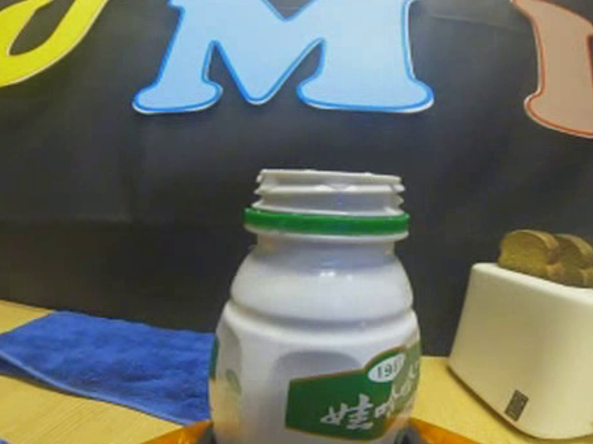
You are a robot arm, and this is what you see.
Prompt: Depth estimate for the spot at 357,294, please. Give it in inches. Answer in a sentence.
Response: It's 3.9 inches away.

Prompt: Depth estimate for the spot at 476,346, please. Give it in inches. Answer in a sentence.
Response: It's 16.9 inches away.

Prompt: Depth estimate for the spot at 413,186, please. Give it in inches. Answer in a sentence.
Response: It's 21.0 inches away.

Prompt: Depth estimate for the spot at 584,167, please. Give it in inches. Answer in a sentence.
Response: It's 20.1 inches away.

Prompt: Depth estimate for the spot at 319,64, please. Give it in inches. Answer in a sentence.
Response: It's 21.0 inches away.

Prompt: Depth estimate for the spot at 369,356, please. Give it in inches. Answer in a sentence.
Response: It's 3.8 inches away.

